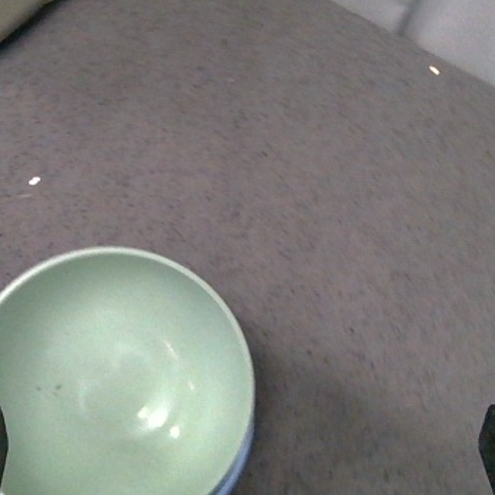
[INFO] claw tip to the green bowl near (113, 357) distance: 0.231 m.
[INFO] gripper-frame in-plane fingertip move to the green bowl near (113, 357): 0.049 m to the left, then 0.125 m down.
